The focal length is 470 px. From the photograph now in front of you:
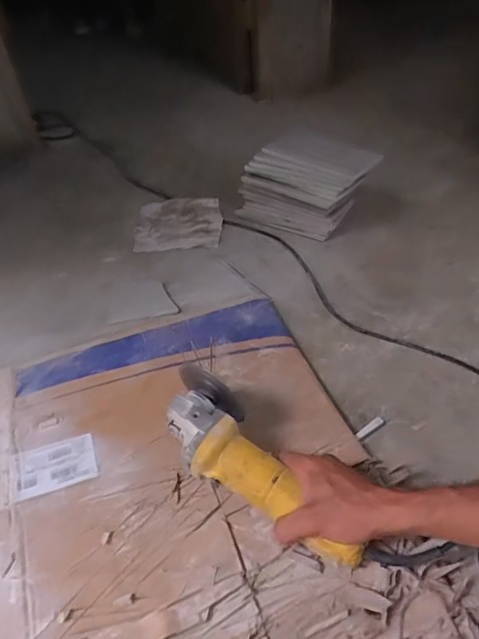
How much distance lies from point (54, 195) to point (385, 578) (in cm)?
98.5

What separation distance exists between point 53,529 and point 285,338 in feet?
1.319

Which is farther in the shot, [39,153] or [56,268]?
[39,153]

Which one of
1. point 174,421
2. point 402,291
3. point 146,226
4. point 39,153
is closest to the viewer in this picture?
point 174,421

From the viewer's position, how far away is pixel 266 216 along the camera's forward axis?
3.167 ft

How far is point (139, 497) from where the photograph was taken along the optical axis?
1.831ft

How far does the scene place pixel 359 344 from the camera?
740mm

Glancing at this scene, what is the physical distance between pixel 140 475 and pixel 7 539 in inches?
6.17

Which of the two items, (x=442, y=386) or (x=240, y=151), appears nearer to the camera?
(x=442, y=386)

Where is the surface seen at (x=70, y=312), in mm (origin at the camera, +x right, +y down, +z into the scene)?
(-291, -12, 806)

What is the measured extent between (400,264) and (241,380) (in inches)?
15.79

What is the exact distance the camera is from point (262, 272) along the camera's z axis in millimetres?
876

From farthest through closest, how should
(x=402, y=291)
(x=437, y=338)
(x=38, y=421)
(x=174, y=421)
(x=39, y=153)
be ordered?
1. (x=39, y=153)
2. (x=402, y=291)
3. (x=437, y=338)
4. (x=38, y=421)
5. (x=174, y=421)

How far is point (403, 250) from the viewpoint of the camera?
0.886 m

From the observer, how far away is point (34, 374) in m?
0.685

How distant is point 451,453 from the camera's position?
608mm

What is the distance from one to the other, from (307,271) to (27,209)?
643 millimetres

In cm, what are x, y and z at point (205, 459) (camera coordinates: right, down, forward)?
(-3.7, 15.2, 50.8)

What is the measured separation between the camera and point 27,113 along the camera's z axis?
1.178m

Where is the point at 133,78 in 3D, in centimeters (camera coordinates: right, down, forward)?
(-30.4, -69.0, 134.7)

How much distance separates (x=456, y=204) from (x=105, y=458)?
0.839m

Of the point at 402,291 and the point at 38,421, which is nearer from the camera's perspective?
the point at 38,421

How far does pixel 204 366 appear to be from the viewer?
0.699 metres
